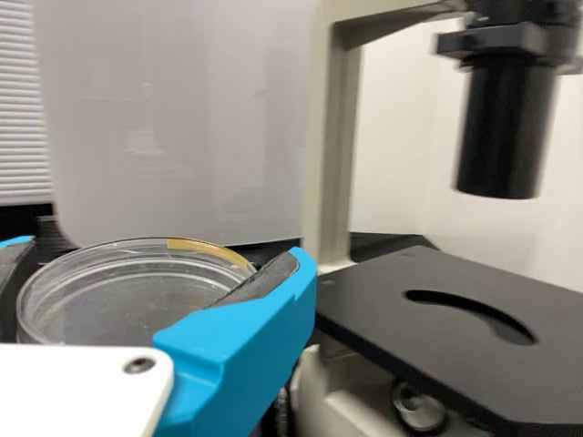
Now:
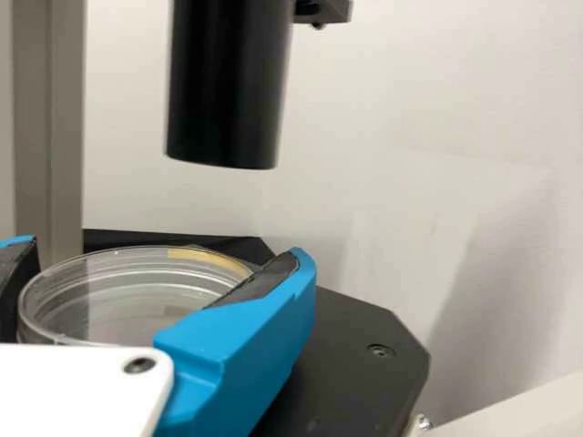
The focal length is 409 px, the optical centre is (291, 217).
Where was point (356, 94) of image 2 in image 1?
[559, 142]
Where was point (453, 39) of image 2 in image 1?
out of view
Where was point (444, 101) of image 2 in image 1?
out of view
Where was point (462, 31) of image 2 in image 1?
out of view
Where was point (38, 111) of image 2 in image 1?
[339, 180]
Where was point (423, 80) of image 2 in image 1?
out of view
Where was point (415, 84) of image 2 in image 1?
out of view
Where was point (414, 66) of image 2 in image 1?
out of view
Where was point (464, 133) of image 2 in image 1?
out of view
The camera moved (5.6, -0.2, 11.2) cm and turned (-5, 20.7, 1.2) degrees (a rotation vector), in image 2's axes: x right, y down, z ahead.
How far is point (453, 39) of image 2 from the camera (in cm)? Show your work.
In image 1: out of view, so can't triangulate
Depth by eye ≈ 35.4 cm
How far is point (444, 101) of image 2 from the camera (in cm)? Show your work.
In image 1: out of view, so can't triangulate
Depth by eye ≈ 36.3 cm
